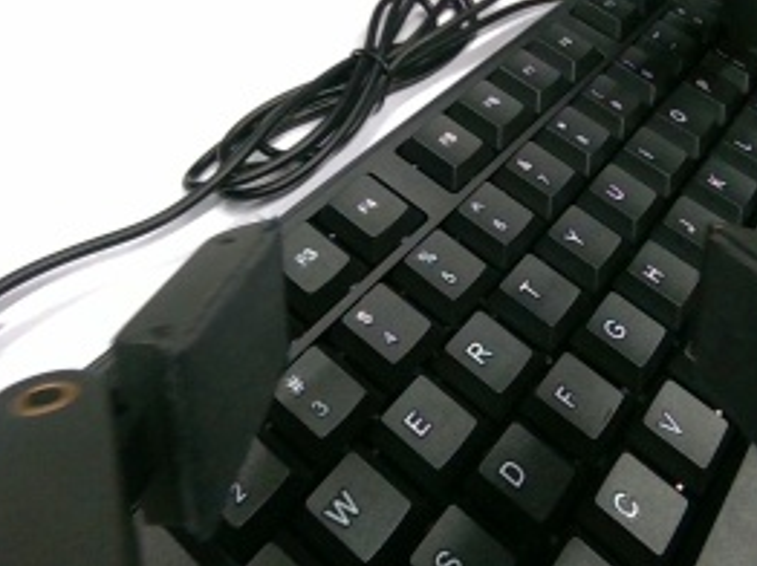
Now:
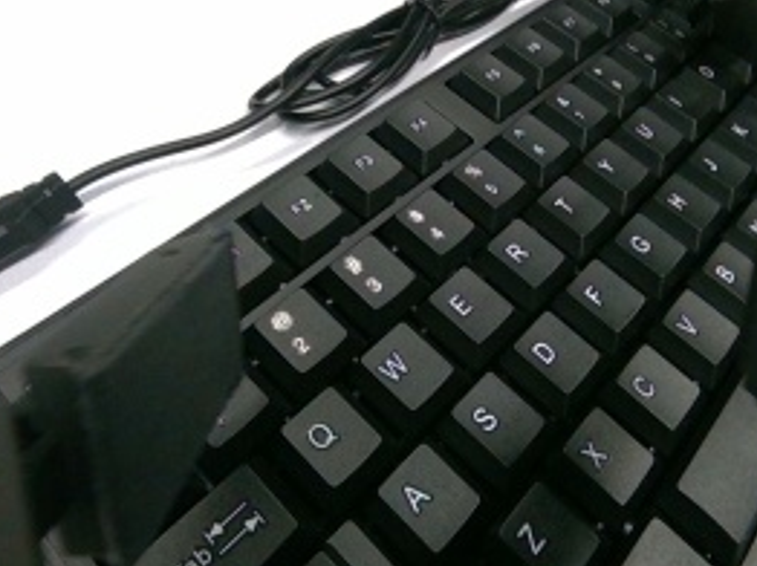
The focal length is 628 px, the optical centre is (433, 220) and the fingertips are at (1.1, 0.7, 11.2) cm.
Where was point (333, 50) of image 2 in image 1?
[278, 111]
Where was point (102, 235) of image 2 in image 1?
[20, 348]
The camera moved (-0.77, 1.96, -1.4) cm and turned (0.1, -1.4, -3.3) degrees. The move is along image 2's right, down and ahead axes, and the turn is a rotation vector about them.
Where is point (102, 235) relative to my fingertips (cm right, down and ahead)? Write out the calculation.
In image 1: (20, 348)
Lens distortion: small
Corrected for the turn = (20, 348) rotated by (-0.1, 1.4, 3.3) degrees = (35, 324)
Shift in y = 324 − 235 = 89 px
Pixels from centre = 324 − 220 = 104 px
Depth = (focal length × move down − pixels from centre × move ahead) ÷ shift = (628 × 1.96 − 104 × (-1.4)) ÷ 89 = (1230.88 − (-145.6)) ÷ 89 = 1376.48 ÷ 89 = 15.5 cm
Right of the camera = (x − centre x) × depth ÷ focal length = (102 − 433) × 15.5 ÷ 628 = -8.2 cm
Down from the camera = (y − centre y) × depth ÷ focal length = (235 − 220) × 15.5 ÷ 628 = 0.4 cm
From the fingertips = (right, down, depth) − fingertips = (-8.2, 0.4, 15.5) − (1.1, 0.7, 11.2) = (-9.3, -0.3, 4.3) cm
If I closed now, would that point be between the fingertips? no
